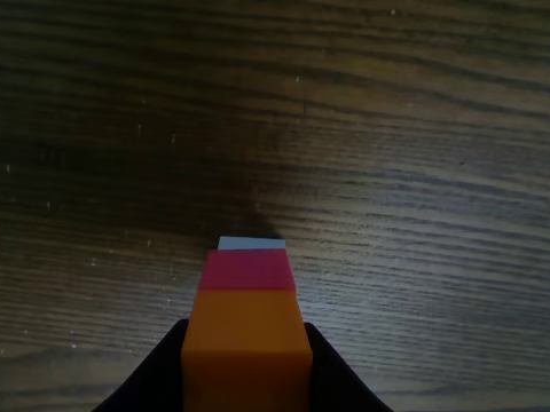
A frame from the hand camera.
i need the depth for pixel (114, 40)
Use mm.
~126 millimeters
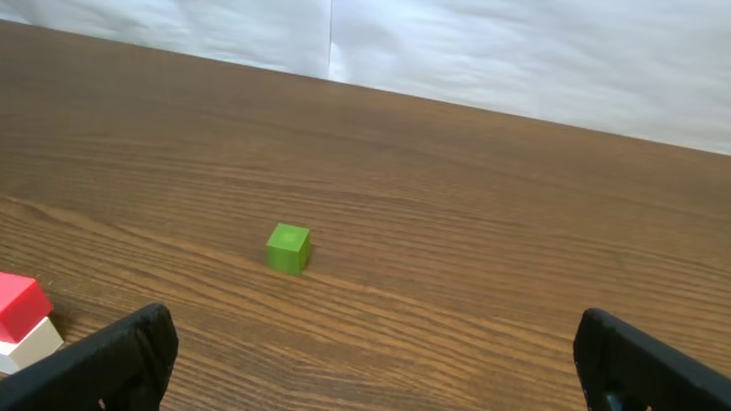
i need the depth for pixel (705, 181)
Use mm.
~506 millimeters
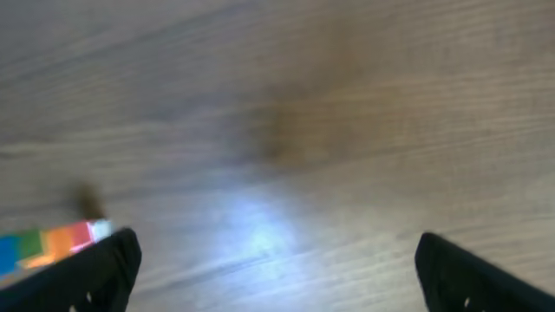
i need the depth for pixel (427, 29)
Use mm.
~322 millimeters
